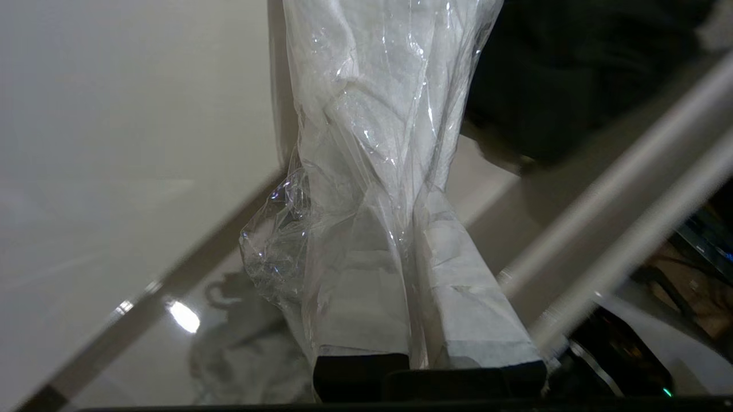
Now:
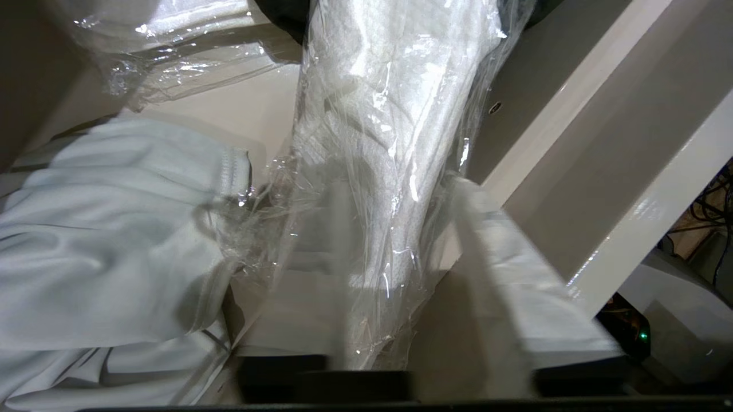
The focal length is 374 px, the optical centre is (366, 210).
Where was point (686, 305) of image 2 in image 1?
[708, 370]
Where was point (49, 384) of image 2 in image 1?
[311, 283]
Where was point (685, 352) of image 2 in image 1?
out of view
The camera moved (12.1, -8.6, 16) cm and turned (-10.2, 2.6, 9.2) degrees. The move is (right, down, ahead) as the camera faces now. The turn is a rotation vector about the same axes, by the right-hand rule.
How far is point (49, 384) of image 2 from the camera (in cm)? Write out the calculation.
Same point in image 1: (311, 283)
Lens distortion: small
Without the rotation = (311, 283) rotated by (10.2, -2.6, -9.2) degrees = (302, 225)
Parallax in x = 302 − 49 = 253 px
Pixels from centre = 302 − 366 = -64 px
Depth = (focal length × move right − pixels from centre × move ahead) / parallax = (374 × 12.1 − (-64) × 16) / 253 = (4525.4 − (-1024)) / 253 = 5549.4 / 253 = 21.9 cm
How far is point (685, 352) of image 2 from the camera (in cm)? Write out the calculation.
Same point in image 1: out of view, so can't triangulate
Estimated depth ≈ 64.0 cm
